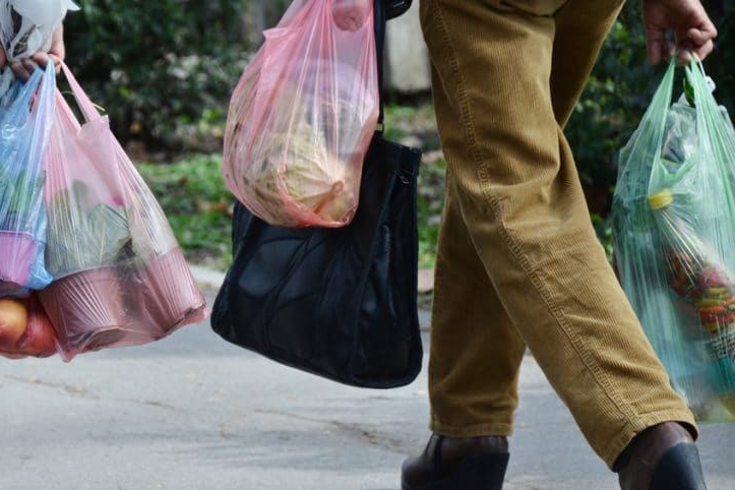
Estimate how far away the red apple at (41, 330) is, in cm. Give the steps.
Endpoints: (33, 296), (22, 353)
Actual size ≈ 10.0 cm
Size in pixels = √((33 - 22)² + (353 - 296)²) = 58 px
Focal length ≈ 2870 px
Distance from the camera = focal length · actual size / size in pixels = 2870 · 10.0 / 58 = 494.8 cm
